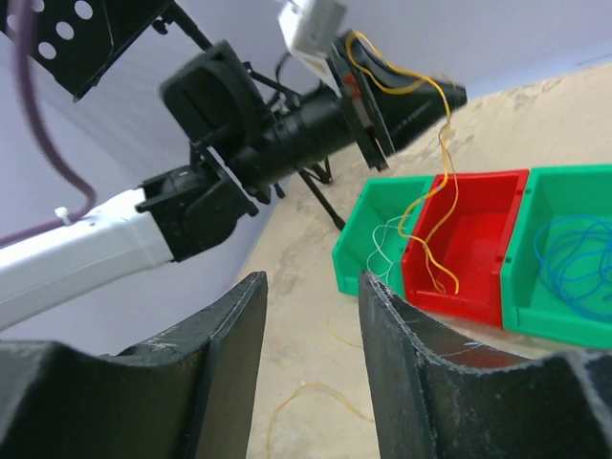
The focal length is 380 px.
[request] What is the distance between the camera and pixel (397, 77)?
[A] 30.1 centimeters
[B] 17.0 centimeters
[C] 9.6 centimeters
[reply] [A] 30.1 centimeters
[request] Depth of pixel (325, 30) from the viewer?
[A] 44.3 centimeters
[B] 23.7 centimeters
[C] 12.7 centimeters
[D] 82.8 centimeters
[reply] [B] 23.7 centimeters
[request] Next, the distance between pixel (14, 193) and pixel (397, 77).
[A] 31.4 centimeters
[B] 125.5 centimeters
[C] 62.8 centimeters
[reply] [C] 62.8 centimeters
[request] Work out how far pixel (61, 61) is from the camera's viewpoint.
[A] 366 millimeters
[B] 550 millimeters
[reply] [B] 550 millimeters
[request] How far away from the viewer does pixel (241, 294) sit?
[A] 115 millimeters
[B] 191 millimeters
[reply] [A] 115 millimeters
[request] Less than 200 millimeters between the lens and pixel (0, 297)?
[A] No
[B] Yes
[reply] [A] No
